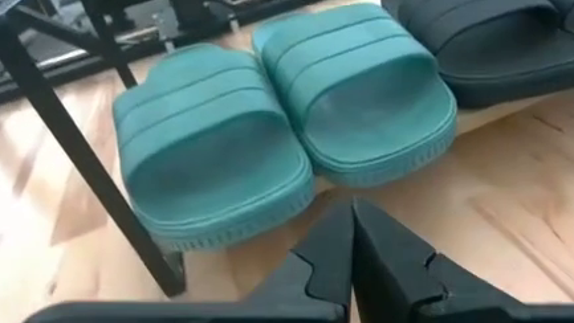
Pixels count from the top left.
Check whether pixel (62, 81) lies at a greater depth than pixel (53, 109). Yes.
Is it pixel (448, 197) or pixel (73, 199) that's farther from the camera? Pixel (73, 199).
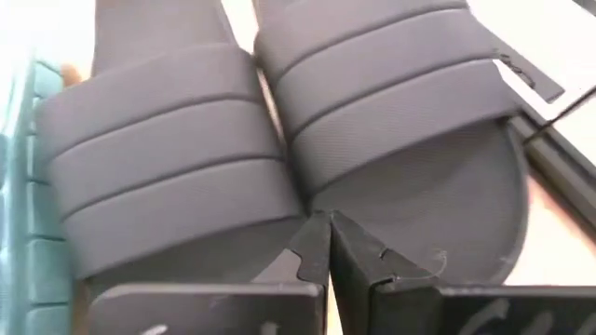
Check whether pixel (350, 311) lies at a greater depth than pixel (484, 84). No.
